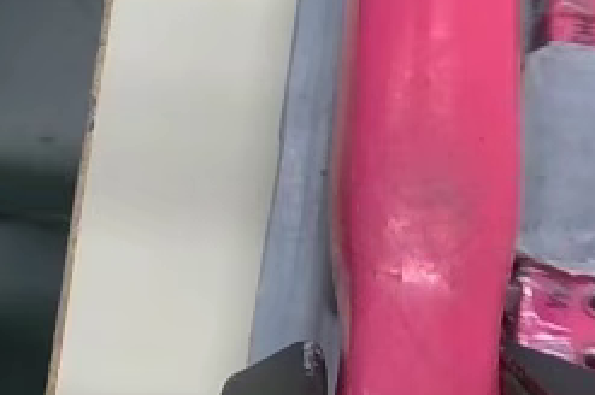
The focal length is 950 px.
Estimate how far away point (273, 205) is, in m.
0.126
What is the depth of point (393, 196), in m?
0.096
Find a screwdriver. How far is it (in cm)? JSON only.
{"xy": [425, 148], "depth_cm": 9.7}
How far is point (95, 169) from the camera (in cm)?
14.3
